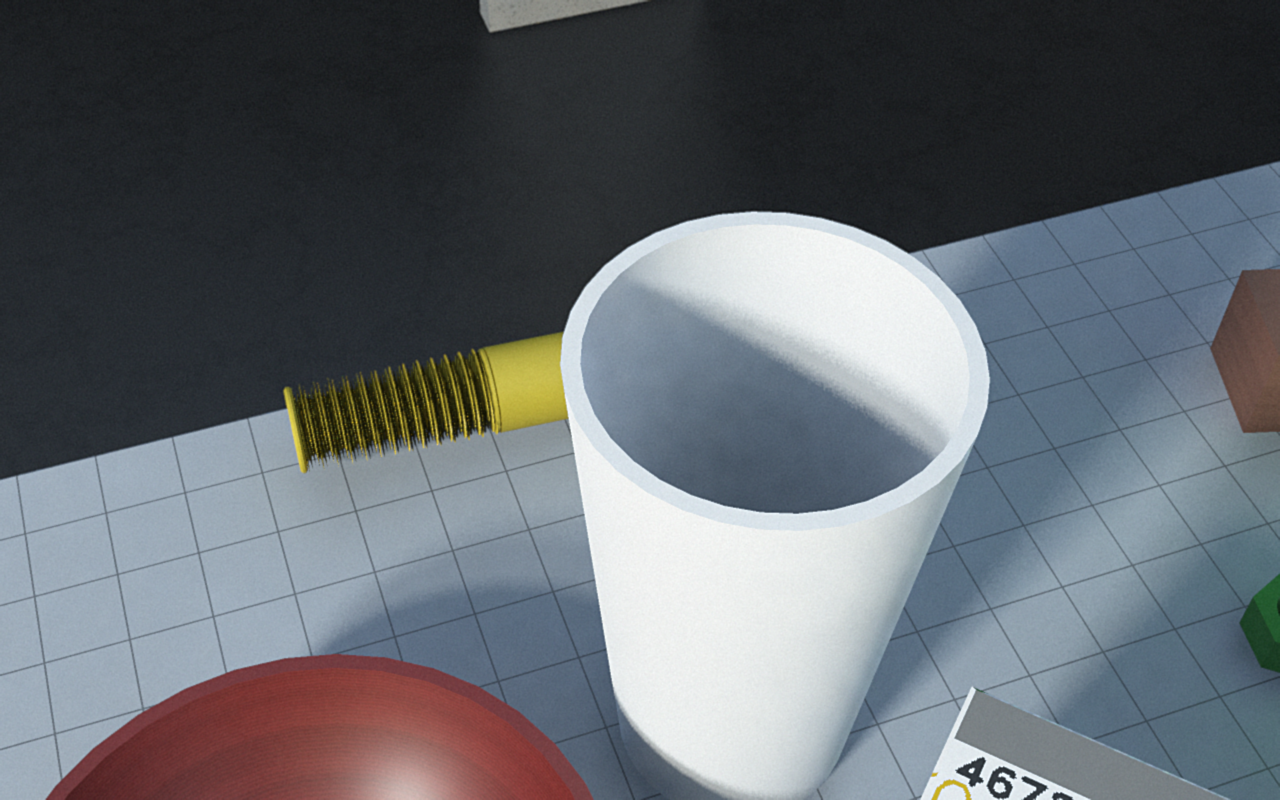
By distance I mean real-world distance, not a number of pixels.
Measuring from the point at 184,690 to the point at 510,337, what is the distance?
121.4 centimetres

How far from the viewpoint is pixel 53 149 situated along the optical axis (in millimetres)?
1668

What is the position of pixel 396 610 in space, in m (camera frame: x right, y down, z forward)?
(-0.051, 0.044, 0.352)

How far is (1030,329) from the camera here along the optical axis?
1.340ft

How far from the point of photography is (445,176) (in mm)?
1652

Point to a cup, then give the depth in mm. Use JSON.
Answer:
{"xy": [762, 422], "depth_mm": 306}

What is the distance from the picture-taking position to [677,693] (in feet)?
0.933

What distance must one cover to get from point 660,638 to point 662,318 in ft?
0.176

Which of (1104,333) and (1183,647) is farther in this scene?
(1104,333)

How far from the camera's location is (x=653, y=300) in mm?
278

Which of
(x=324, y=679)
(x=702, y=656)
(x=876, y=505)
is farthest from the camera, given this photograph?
(x=324, y=679)

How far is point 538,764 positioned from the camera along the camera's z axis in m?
0.297

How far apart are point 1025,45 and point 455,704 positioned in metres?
1.631

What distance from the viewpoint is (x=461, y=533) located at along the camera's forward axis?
0.365 meters

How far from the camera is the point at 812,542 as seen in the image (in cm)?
23.7

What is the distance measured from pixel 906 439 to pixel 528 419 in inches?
4.29

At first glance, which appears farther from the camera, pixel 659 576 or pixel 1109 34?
pixel 1109 34

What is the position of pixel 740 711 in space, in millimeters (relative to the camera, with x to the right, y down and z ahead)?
(17, 53, 283)
